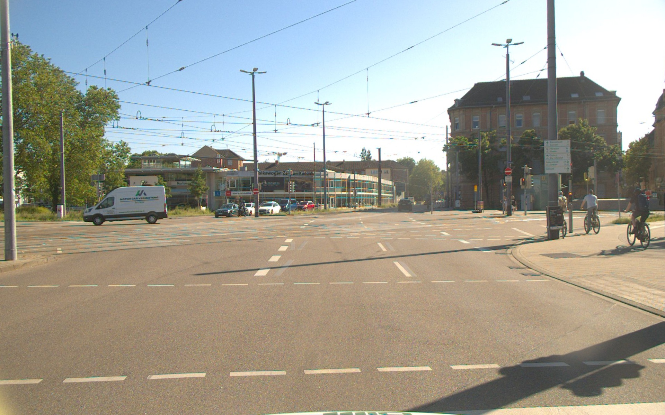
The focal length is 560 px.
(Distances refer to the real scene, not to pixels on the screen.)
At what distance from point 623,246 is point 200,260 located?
1277 cm

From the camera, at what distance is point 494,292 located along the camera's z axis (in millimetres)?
9915

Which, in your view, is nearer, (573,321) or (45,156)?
(573,321)

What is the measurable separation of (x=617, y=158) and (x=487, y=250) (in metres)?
68.1

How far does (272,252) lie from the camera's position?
17.3m

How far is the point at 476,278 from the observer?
11572mm

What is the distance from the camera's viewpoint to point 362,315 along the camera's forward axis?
7754mm

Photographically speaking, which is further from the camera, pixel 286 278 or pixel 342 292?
pixel 286 278

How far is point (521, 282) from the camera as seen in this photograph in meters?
11.2

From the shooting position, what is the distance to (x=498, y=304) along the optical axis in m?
8.63

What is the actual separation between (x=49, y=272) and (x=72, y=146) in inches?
2364

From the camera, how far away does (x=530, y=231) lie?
2655 cm

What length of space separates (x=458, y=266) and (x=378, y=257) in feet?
8.65

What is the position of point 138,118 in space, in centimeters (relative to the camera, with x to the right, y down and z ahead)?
(-950, -390, 2661)

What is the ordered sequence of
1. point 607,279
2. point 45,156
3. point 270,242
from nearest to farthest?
point 607,279
point 270,242
point 45,156

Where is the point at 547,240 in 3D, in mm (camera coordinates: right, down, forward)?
(7817, 1313, 20918)

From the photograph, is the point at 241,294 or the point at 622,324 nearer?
the point at 622,324

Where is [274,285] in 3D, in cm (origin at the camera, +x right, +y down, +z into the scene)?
(-122, 149, 1071)

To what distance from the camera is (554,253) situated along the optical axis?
650 inches

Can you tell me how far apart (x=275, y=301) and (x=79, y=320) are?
2.86 meters

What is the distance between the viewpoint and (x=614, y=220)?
3351cm

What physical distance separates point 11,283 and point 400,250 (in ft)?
35.9

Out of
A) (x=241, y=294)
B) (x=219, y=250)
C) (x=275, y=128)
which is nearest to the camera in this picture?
(x=241, y=294)
